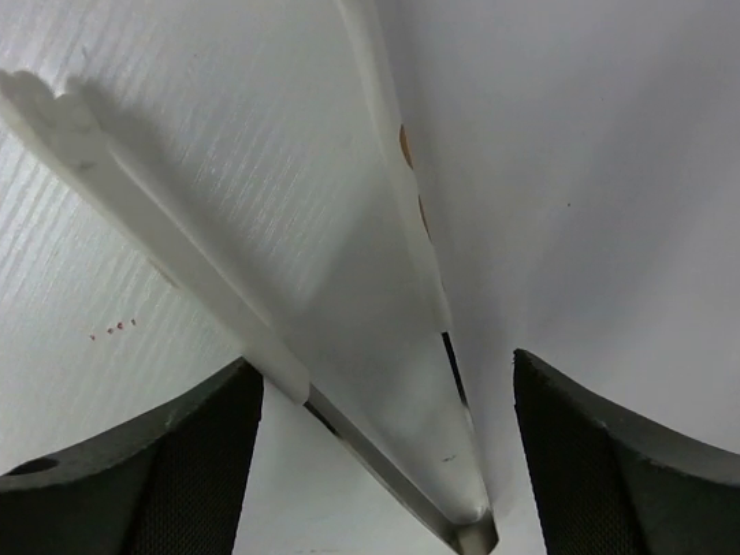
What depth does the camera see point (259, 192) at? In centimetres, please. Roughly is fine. 14 centimetres
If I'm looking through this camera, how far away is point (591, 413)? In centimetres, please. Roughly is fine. 10 centimetres
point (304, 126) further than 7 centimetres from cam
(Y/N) Y
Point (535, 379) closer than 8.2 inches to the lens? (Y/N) Y
